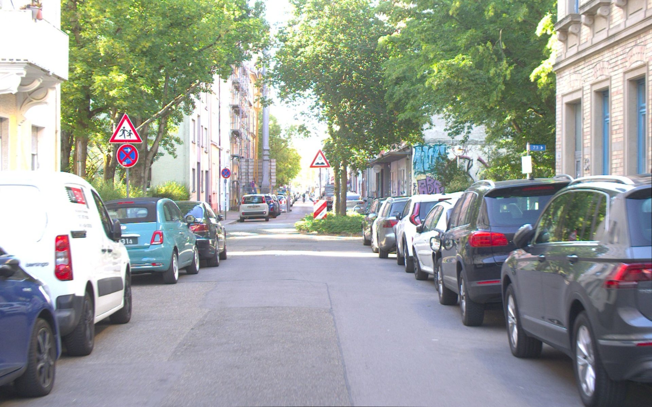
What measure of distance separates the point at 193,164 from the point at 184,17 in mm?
28720

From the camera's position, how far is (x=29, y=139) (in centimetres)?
2561

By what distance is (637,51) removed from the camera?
2038cm

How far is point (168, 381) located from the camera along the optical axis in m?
9.61

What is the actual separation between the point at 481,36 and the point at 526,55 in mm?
3311

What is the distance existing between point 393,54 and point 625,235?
108 ft

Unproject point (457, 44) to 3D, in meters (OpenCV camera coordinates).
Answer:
(3.63, -4.18, 31.48)

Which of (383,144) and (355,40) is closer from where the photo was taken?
(355,40)

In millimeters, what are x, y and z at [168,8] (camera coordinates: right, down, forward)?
(-4708, -5725, 35198)

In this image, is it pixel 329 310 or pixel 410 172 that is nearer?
pixel 329 310

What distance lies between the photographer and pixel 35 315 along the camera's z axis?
8.50m

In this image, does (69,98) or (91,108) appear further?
(91,108)

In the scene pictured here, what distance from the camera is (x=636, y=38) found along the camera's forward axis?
790 inches

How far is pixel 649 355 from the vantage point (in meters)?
7.44

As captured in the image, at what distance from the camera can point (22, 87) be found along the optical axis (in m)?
22.6

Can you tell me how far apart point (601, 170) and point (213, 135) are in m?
51.3

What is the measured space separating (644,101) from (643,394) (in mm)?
13262

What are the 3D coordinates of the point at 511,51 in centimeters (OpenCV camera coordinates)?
(491, -386, 3043)

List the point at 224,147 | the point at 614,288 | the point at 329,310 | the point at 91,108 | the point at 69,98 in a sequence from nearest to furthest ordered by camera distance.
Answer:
the point at 614,288
the point at 329,310
the point at 69,98
the point at 91,108
the point at 224,147

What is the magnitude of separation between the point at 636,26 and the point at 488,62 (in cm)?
1037

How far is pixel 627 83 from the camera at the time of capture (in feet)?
69.0

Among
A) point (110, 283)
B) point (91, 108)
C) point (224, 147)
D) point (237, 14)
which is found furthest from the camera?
point (224, 147)

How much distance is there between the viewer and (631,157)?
20.7 metres
